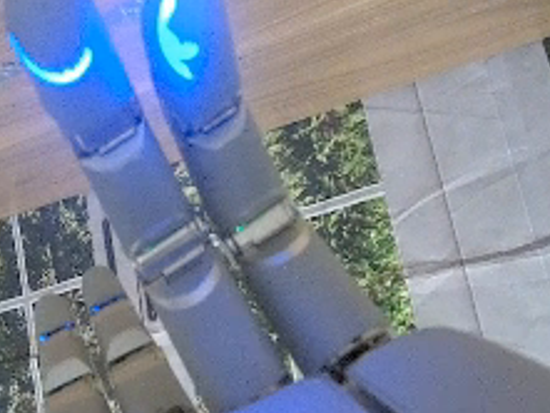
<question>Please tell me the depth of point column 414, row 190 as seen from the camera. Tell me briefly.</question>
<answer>Maybe 0.564 metres.</answer>
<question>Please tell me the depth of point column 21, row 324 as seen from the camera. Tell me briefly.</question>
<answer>Maybe 0.668 metres.</answer>
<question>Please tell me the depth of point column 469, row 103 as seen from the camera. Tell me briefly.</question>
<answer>Maybe 0.567 metres.</answer>
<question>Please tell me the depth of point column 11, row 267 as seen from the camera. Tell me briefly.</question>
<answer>Maybe 0.685 metres.</answer>
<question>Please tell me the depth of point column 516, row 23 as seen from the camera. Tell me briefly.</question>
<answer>Maybe 0.522 metres.</answer>
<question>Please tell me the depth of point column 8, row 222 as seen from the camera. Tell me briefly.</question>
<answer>Maybe 0.696 metres.</answer>
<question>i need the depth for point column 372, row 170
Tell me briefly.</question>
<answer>The depth is 0.579 metres.</answer>
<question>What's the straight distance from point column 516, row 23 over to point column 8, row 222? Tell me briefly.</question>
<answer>I get 0.589 metres.</answer>
